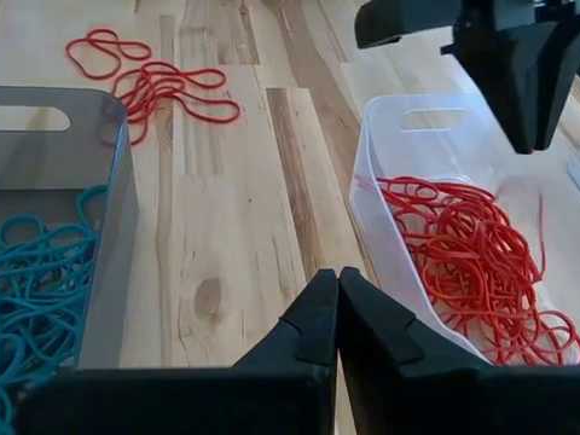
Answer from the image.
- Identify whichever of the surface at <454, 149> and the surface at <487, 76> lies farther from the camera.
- The surface at <454, 149>
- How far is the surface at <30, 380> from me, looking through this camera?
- 194 mm
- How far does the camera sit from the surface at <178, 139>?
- 334 mm
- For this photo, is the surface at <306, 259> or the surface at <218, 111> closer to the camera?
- The surface at <306, 259>
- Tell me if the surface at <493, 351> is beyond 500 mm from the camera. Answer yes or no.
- No
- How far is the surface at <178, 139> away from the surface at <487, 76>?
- 236 mm
